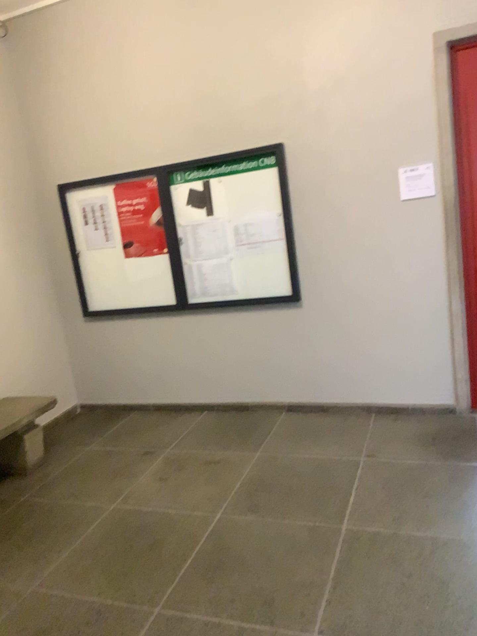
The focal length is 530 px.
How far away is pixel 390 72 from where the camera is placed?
132 inches

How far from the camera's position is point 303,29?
3494 mm

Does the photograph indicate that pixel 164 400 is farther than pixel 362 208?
Yes

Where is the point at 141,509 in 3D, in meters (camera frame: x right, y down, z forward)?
(-0.55, 1.13, 3.01)

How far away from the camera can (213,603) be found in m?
2.21

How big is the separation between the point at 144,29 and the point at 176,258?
5.56ft

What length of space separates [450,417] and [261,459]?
1.33 meters

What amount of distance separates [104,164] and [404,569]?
3483 mm

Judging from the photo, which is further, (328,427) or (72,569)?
(328,427)

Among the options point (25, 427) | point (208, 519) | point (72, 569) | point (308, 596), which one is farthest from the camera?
point (25, 427)

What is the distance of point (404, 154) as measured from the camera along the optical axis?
344cm

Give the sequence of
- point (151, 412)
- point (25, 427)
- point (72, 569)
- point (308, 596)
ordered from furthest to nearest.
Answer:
point (151, 412)
point (25, 427)
point (72, 569)
point (308, 596)

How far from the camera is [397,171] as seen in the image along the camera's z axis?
347 centimetres

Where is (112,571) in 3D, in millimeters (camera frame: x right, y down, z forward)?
(-597, 1237, 2502)

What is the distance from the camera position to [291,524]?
2.66m

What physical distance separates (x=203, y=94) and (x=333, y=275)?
161cm

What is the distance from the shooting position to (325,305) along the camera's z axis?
3.84 meters

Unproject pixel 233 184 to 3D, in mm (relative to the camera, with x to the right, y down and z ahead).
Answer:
(-28, -936, 3875)

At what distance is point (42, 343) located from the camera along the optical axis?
4473 millimetres

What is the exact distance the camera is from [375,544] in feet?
7.98

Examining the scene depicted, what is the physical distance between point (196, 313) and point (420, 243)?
1758mm

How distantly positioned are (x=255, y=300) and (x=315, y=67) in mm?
1669

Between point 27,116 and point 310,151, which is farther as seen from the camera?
point 27,116
